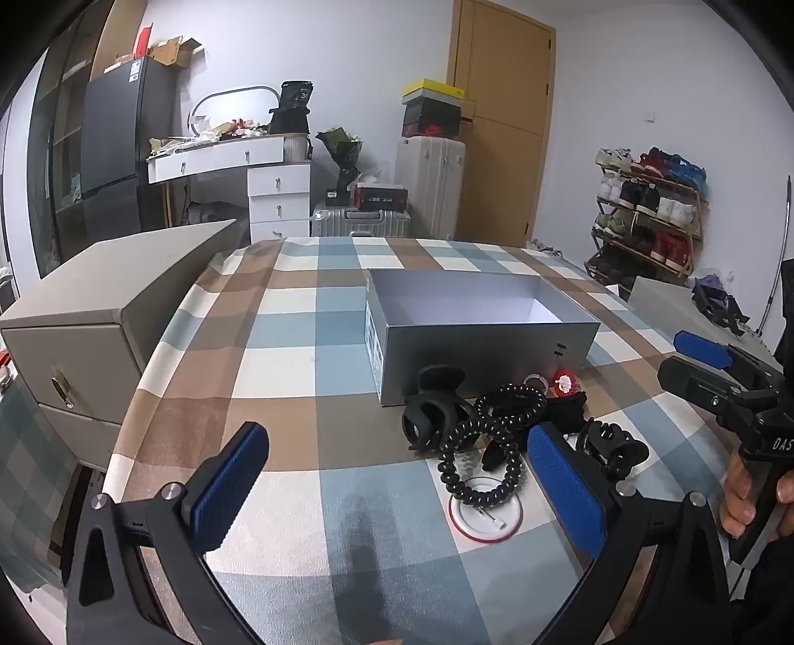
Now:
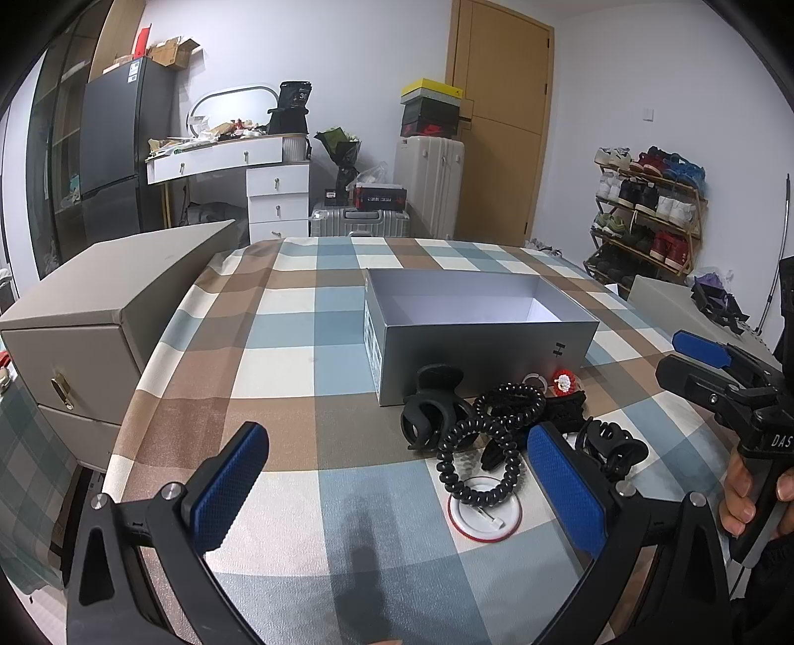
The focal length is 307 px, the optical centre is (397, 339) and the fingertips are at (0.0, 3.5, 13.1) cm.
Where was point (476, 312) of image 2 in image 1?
[477, 313]
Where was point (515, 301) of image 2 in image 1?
[516, 302]
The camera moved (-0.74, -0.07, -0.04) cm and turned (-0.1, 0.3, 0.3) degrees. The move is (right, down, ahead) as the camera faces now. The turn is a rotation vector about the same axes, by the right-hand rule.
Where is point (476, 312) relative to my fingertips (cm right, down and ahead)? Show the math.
Match in image 1: (477, 313)
Lens distortion: small
Corrected for the turn = (477, 313) rotated by (0.1, -0.3, -0.3) degrees = (475, 312)
Disparity in x = 475 - 476 = -1 px, too small to triangulate
Estimated depth ≈ 30.2 cm
Right of the camera ≈ 8.0 cm
Down from the camera ≈ -2.7 cm
From the fingertips = (right, down, depth) - fingertips = (8.0, -2.7, 30.2) - (0.0, 3.5, 13.1) = (8.0, -6.2, 17.1) cm
If I closed now, would that point be between the fingertips? no
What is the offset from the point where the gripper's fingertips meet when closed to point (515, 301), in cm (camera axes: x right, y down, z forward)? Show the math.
Match in image 1: (516, 302)
Lens distortion: small
Corrected for the turn = (516, 302) rotated by (0.1, -0.3, -0.3) degrees = (514, 301)
Disparity in x = 514 - 515 = -1 px, too small to triangulate
Estimated depth ≈ 30.5 cm
Right of the camera ≈ 12.4 cm
Down from the camera ≈ -3.9 cm
From the fingertips = (right, down, depth) - fingertips = (12.4, -3.9, 30.5) - (0.0, 3.5, 13.1) = (12.4, -7.4, 17.4) cm
If I closed now, would that point be between the fingertips? no
